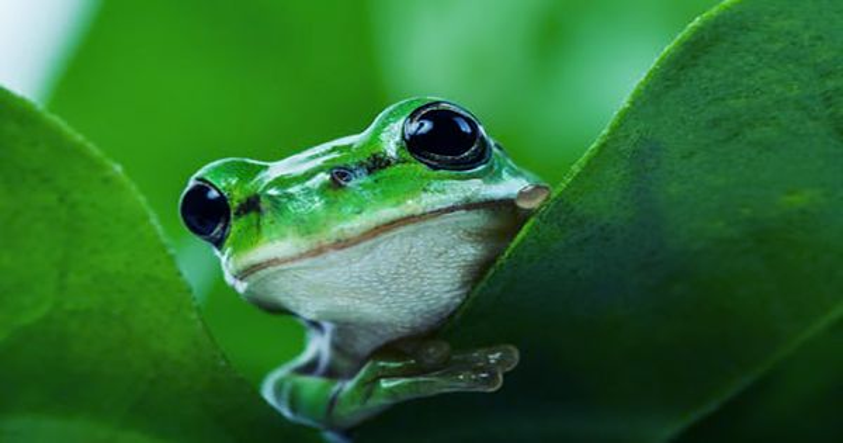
The breadth of the green tree frog at 370,256 is about 1.8cm.
The green tree frog at 370,256 is at a depth of 9.9cm.
